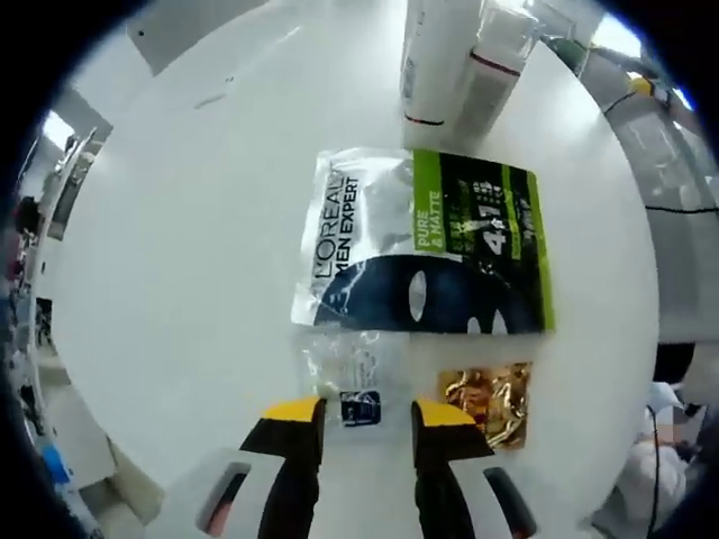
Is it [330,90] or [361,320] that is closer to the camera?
[361,320]

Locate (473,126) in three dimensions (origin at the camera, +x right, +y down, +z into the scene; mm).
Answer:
(62, -100, 106)

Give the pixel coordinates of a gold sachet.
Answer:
(485, 402)

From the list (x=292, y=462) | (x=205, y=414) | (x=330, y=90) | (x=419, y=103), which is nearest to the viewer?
(x=292, y=462)

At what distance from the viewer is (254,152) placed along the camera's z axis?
15.0cm

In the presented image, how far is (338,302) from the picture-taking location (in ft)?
0.42

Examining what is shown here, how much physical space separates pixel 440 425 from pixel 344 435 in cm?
6.7

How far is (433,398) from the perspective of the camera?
12.3cm

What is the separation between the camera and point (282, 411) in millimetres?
88

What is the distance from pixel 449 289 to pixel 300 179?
0.392ft

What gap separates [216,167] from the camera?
0.491 ft

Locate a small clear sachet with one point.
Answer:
(351, 376)

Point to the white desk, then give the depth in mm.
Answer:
[191,281], 137 mm

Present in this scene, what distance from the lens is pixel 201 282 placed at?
0.449 feet

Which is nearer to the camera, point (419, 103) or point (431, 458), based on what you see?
point (431, 458)

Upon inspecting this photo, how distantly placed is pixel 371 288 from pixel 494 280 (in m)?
0.07

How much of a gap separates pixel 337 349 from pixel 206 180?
17.6cm

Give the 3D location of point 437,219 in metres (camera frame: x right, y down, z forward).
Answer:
(0.040, -0.043, 0.131)

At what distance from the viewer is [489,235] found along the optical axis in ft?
0.42

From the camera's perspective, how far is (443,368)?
0.12 m
